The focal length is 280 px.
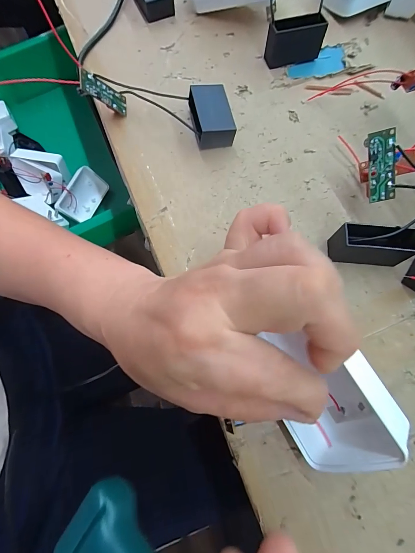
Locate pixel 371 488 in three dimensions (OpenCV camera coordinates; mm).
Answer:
(98, 127, 166)

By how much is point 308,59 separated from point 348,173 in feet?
0.413

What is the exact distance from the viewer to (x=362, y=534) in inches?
6.27

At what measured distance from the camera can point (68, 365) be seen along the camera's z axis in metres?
0.328

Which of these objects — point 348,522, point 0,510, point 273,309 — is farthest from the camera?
point 0,510

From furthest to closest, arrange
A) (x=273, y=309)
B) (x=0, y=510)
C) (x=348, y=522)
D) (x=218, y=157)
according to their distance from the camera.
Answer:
(x=0, y=510) > (x=218, y=157) > (x=348, y=522) > (x=273, y=309)

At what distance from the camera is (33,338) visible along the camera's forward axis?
33.5 centimetres

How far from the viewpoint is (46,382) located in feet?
1.023

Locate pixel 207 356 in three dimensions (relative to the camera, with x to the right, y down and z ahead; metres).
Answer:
(0.000, 0.030, 0.103)

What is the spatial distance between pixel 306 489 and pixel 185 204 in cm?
20.5

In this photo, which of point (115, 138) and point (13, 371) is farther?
point (13, 371)

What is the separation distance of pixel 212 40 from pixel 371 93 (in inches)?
6.25

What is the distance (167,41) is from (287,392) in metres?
0.325

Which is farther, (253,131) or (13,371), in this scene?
(13,371)

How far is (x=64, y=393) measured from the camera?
0.315 meters

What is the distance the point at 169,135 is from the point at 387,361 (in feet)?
0.786

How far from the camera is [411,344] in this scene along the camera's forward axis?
0.622 feet

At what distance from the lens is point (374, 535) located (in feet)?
0.522

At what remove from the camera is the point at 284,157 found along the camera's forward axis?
9.13 inches

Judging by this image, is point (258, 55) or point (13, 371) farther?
point (13, 371)

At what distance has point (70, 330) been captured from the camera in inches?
13.82

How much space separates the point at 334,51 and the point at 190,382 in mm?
329

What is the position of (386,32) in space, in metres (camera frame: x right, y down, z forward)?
(0.180, -0.246, 0.280)
